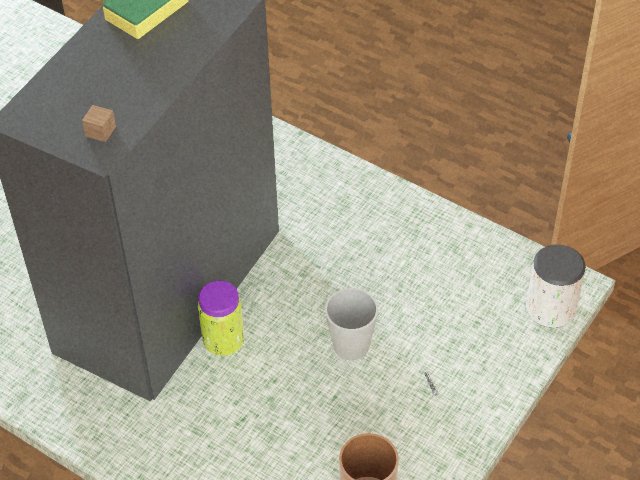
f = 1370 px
The cube @ (99, 123) and the cup @ (351, 316): which one is nearer to the camera? Tell me briefly. Answer: Should be the cube.
Guess how far the jar @ (221, 318) is from the lens. Tell me briefly. Answer: Roughly 1.91 metres.
Which is nearest the camera out of point (238, 231) and point (63, 24)? Answer in a sentence. Answer: That would be point (238, 231).
Work out how far the can @ (555, 285) is from the camera's viewpoint. Answer in a sentence. Answer: I'd say 1.93 metres.
If I'm looking through this camera, how far away is point (52, 131)? Answer in a sentence. Answer: The depth is 1.62 metres.
What's the depth of point (34, 125) in this frame? Tell me briefly. Answer: Estimated at 1.62 metres.
